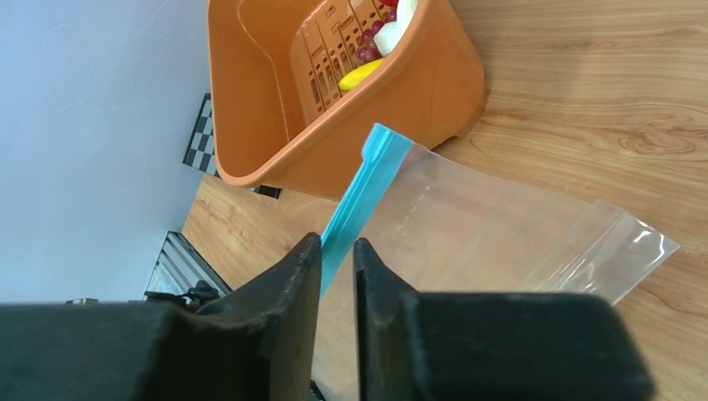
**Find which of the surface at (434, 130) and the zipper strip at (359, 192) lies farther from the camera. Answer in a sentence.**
Between the surface at (434, 130) and the zipper strip at (359, 192), the object deeper in the scene is the surface at (434, 130).

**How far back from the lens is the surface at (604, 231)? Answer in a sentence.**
Measured from the camera, the surface at (604, 231) is 0.284 metres away.

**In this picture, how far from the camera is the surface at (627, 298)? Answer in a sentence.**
The range from the camera to the surface at (627, 298) is 0.265 metres.

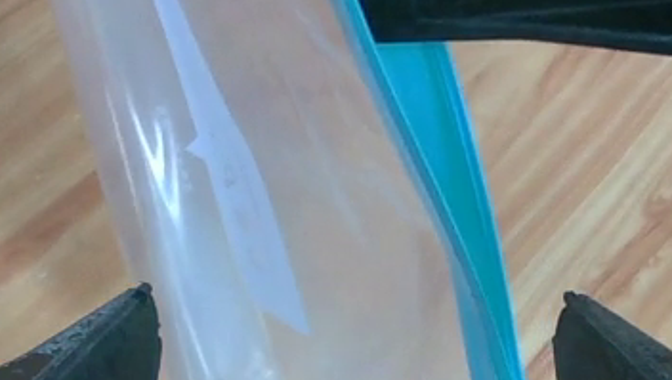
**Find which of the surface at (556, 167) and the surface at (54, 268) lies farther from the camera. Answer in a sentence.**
Between the surface at (556, 167) and the surface at (54, 268), the object deeper in the scene is the surface at (556, 167).

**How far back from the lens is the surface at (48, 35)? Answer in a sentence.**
Measured from the camera, the surface at (48, 35) is 0.387 metres away.

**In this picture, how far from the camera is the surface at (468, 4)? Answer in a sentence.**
The range from the camera to the surface at (468, 4) is 0.129 metres.

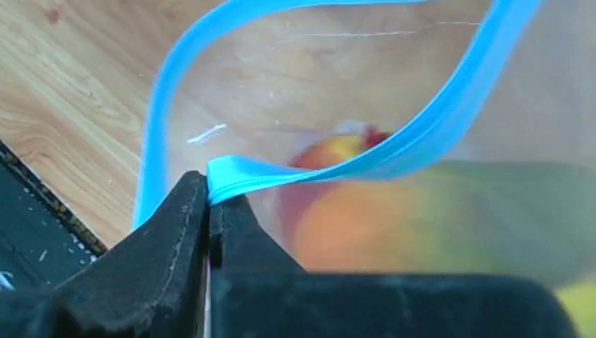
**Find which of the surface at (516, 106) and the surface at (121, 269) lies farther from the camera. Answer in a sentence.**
Between the surface at (516, 106) and the surface at (121, 269), the object deeper in the scene is the surface at (516, 106).

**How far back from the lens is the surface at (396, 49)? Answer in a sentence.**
Measured from the camera, the surface at (396, 49) is 0.386 metres away.

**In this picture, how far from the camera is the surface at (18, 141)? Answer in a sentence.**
The range from the camera to the surface at (18, 141) is 0.480 metres.

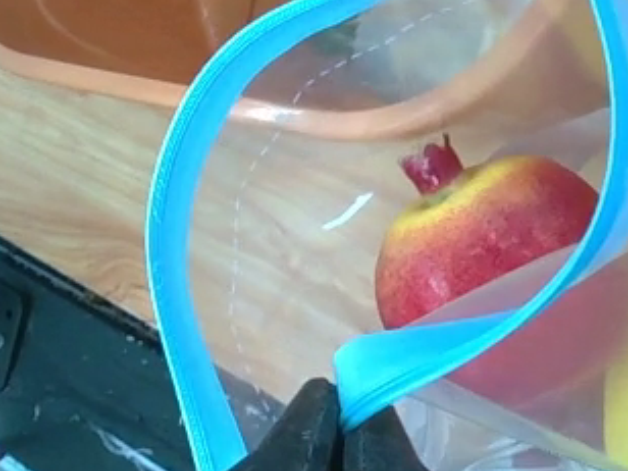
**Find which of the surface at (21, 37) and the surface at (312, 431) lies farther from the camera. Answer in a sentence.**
Between the surface at (21, 37) and the surface at (312, 431), the object deeper in the scene is the surface at (21, 37).

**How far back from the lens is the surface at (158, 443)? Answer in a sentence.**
Measured from the camera, the surface at (158, 443) is 0.517 metres away.

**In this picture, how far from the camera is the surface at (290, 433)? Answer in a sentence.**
The range from the camera to the surface at (290, 433) is 0.120 metres.

